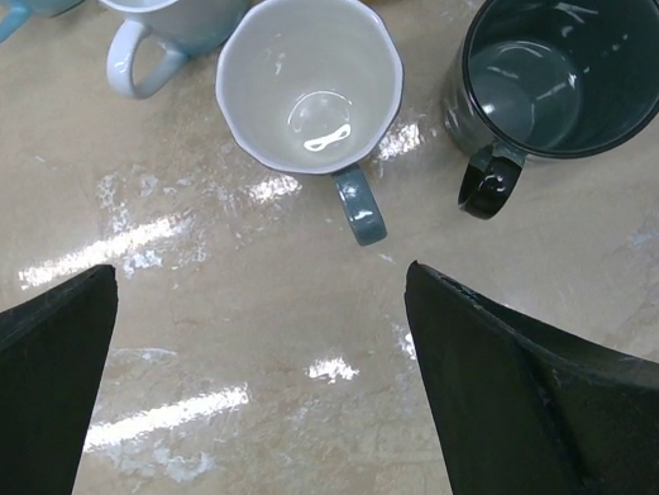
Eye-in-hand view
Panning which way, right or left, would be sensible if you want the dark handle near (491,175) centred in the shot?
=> right
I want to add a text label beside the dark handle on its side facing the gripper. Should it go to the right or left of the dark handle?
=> left
